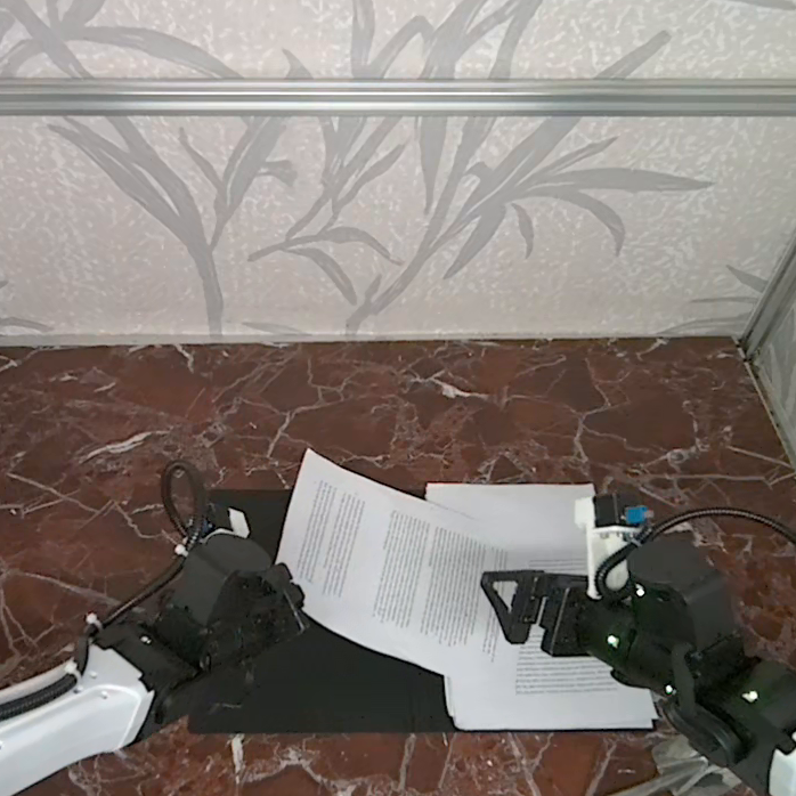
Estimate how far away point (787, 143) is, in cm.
103.5
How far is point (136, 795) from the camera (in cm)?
84.0
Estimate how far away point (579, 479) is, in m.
1.093
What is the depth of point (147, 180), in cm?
107.0
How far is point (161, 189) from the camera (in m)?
1.078
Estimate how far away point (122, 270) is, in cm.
118.5
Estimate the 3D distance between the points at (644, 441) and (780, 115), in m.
0.430
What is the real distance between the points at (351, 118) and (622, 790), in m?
0.796
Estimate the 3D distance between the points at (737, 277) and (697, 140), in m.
0.253
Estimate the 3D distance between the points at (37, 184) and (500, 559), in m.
0.744
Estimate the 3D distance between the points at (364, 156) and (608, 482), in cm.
52.1
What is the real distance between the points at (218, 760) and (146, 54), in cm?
76.9
